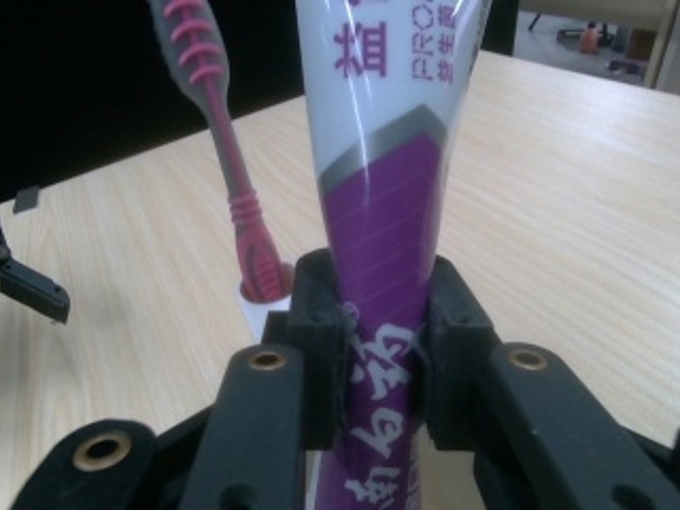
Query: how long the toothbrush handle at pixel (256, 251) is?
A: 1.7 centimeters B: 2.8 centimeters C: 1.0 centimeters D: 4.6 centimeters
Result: B: 2.8 centimeters
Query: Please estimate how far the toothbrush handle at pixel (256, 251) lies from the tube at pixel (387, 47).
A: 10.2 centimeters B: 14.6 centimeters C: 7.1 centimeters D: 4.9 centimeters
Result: C: 7.1 centimeters
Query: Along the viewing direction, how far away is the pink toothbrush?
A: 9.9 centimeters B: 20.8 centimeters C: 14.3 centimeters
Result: A: 9.9 centimeters
